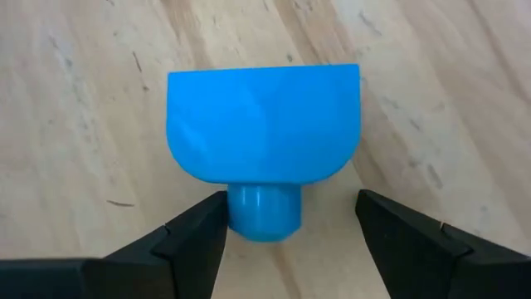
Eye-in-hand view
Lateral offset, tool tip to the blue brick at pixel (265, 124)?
Left by 1.1 cm
